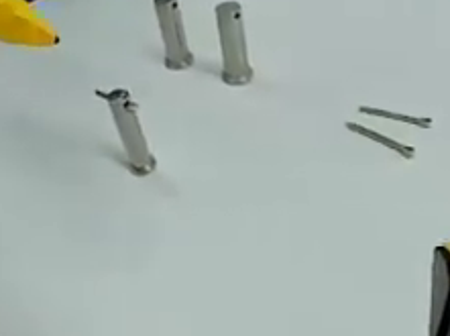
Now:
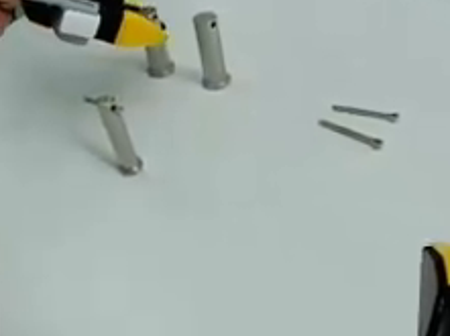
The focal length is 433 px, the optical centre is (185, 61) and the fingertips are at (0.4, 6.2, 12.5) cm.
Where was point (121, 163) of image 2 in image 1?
[132, 162]
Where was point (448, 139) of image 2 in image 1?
out of view
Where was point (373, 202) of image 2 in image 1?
[401, 212]
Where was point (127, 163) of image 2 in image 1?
[139, 162]
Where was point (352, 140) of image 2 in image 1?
[381, 145]
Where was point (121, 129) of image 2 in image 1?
[134, 126]
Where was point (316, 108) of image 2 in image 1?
[343, 109]
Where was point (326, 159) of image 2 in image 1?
[352, 163]
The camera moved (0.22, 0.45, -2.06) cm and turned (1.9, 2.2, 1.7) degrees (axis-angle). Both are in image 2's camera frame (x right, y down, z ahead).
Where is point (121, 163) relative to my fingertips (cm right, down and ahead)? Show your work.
In image 1: (132, 162)
Lens distortion: too large to triangulate
Depth by eye ≈ 30.0 cm
Right of the camera ≈ -4.6 cm
Down from the camera ≈ 7.3 cm
Offset = (right, down, depth) - fingertips = (-4.6, 7.3, 30.0) - (0.4, 6.2, 12.5) = (-5.0, 1.1, 17.5) cm
Is that point where the fingertips would close? no
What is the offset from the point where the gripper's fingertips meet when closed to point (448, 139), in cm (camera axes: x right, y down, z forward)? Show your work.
In image 1: out of view, so can't triangulate
Depth by eye ≈ 26.3 cm
Right of the camera ≈ 18.7 cm
Down from the camera ≈ 5.5 cm
Offset = (right, down, depth) - fingertips = (18.7, 5.5, 26.3) - (0.4, 6.2, 12.5) = (18.3, -0.7, 13.8) cm
Is that point where the fingertips would close? no
